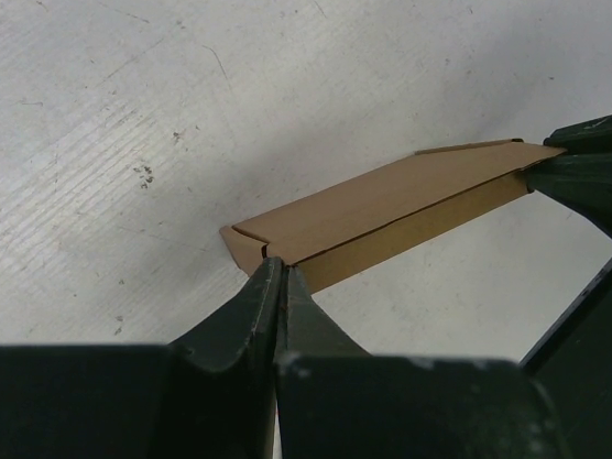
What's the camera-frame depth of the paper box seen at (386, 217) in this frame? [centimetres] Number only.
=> 17.3
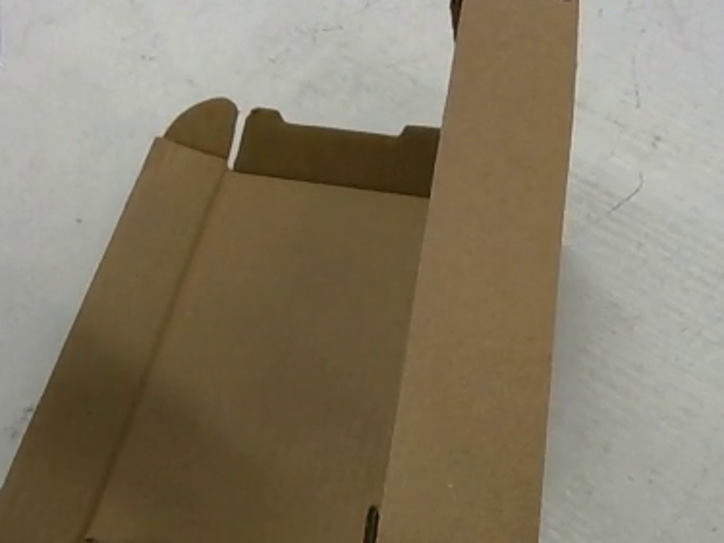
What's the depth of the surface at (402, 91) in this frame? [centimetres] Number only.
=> 27.8
